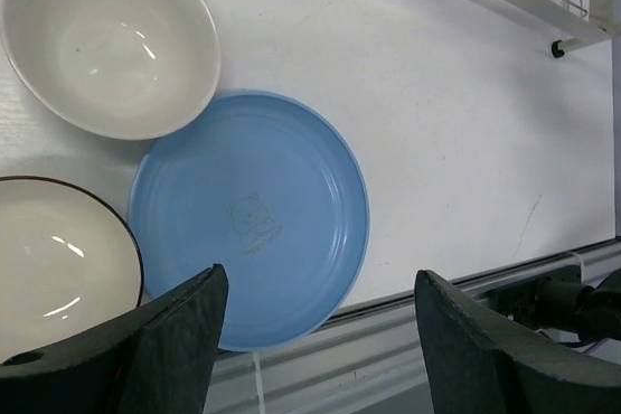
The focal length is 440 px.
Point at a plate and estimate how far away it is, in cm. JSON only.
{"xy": [254, 190], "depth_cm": 35.7}
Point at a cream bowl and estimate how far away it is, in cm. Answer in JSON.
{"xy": [107, 34], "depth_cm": 29.9}
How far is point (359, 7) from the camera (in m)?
0.416
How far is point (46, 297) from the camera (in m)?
0.276
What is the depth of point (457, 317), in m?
0.100
